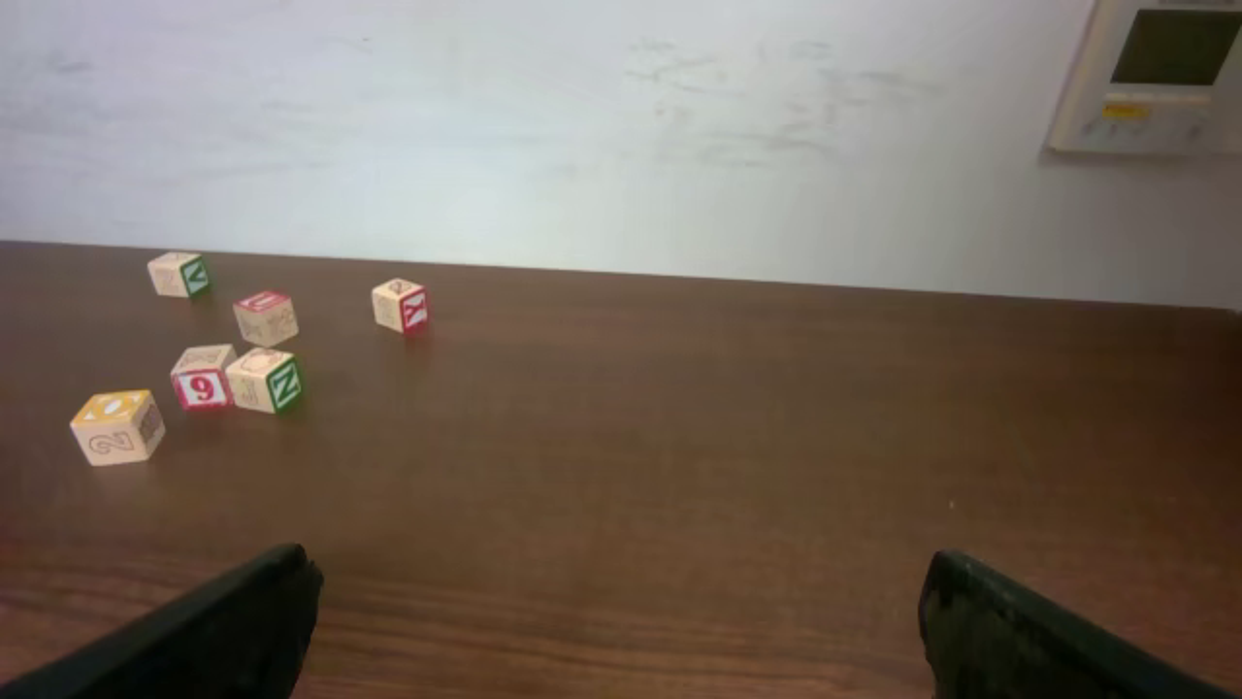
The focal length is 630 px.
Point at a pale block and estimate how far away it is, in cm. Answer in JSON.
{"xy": [119, 424], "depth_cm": 35.0}
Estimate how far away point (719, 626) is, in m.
0.28
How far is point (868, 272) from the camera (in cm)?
61.3
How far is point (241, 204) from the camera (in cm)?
62.2
